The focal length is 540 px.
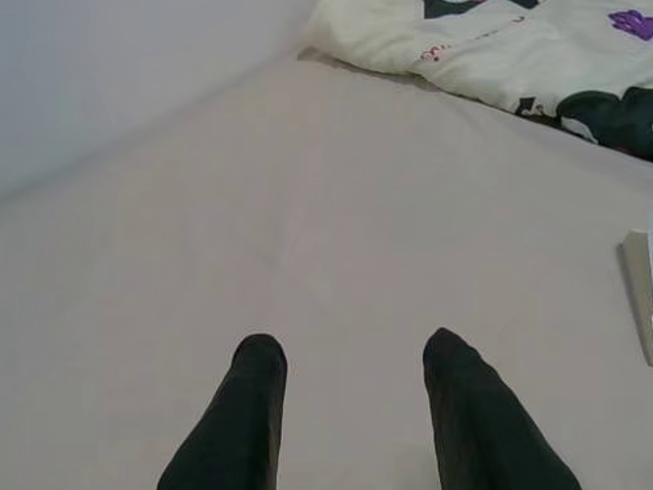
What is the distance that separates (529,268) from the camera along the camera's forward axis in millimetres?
505

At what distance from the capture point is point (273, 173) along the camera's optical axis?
2.222 ft

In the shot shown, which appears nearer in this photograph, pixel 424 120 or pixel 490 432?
pixel 490 432

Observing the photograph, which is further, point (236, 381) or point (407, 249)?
point (407, 249)

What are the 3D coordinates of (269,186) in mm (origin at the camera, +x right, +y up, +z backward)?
(-70, 71, -656)

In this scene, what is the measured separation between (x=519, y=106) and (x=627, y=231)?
0.741 feet

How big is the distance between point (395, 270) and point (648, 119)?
0.325 meters

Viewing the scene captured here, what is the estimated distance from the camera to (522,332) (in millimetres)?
456

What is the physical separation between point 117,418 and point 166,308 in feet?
0.396

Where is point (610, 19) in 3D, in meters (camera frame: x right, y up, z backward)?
(0.393, 0.313, -0.762)

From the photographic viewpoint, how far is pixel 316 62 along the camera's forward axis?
875mm

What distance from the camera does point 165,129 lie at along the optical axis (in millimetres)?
793

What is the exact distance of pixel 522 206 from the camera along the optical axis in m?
0.568

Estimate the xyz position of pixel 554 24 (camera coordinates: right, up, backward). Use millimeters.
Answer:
(311, 301, -749)

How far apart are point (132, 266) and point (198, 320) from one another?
0.401 feet

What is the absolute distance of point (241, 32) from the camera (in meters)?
0.829

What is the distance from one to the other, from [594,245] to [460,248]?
12.4cm

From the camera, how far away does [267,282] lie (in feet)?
1.769

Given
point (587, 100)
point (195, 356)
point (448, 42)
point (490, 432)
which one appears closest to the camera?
point (490, 432)

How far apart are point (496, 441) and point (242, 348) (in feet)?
0.174

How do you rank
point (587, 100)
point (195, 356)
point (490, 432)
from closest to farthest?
point (490, 432) → point (195, 356) → point (587, 100)

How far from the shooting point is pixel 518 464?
0.068 metres

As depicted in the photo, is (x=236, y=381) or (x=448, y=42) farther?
(x=448, y=42)
